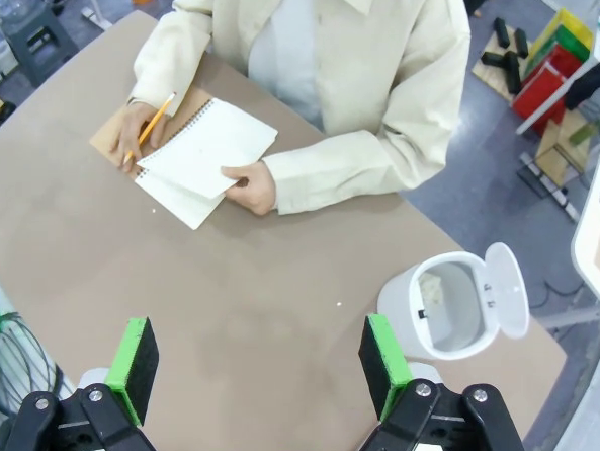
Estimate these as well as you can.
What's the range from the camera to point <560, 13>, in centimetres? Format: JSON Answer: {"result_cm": 166.7}
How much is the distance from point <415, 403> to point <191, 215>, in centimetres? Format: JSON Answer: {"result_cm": 52.3}
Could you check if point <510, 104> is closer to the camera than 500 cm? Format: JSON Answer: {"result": true}
